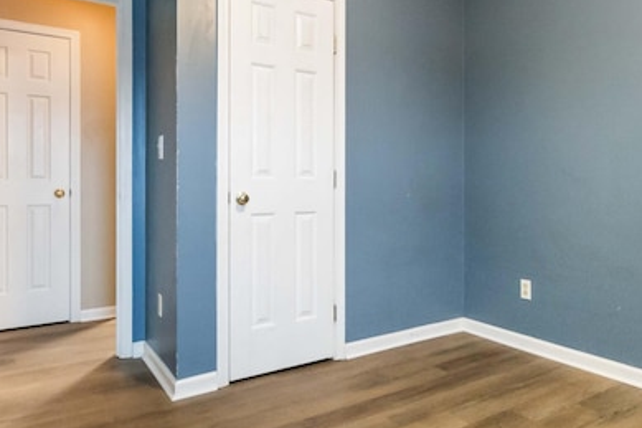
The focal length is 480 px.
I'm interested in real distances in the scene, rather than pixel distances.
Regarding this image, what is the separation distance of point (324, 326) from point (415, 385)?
0.62 meters

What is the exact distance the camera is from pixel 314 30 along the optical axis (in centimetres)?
263

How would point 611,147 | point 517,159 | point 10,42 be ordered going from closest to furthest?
point 611,147 → point 517,159 → point 10,42

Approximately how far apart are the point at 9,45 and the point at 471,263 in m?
3.51

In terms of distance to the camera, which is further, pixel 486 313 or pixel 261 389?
pixel 486 313

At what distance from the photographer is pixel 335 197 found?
274 centimetres

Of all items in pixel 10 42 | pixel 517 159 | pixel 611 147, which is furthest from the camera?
pixel 10 42

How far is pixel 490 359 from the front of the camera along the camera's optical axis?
2.67 metres

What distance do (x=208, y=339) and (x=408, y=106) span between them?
1802 mm

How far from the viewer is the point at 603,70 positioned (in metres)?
2.38

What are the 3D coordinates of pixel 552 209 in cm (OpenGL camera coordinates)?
(135, 3, -265)

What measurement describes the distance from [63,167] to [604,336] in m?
3.75

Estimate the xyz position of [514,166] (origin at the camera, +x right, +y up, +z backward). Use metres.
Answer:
(1.22, 0.30, -2.87)

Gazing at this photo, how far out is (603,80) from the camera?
2.39 metres

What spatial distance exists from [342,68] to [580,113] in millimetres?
1354

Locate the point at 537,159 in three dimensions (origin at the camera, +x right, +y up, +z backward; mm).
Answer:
(1300, 326, -2727)

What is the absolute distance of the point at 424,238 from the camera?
10.1ft

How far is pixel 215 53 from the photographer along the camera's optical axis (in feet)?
7.81

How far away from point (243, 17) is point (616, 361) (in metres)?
2.61

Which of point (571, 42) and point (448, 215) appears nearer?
point (571, 42)

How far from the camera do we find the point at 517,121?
112 inches

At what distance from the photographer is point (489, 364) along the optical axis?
2595mm

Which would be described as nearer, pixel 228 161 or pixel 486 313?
pixel 228 161
